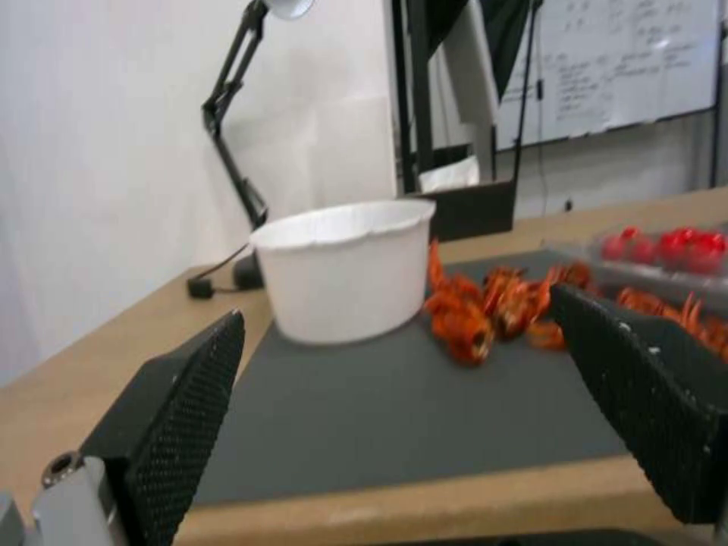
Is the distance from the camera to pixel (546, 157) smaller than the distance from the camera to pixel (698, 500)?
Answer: No
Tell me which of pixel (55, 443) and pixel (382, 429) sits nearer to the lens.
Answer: Pixel (382, 429)
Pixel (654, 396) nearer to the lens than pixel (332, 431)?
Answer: Yes
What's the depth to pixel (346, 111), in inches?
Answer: About 29.2 inches
